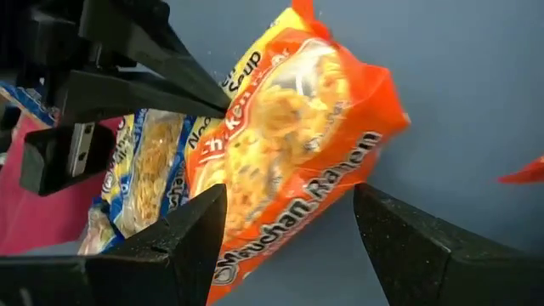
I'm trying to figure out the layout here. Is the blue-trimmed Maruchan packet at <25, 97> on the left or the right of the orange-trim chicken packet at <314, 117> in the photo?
left
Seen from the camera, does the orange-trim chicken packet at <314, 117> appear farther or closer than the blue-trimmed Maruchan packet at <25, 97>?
closer
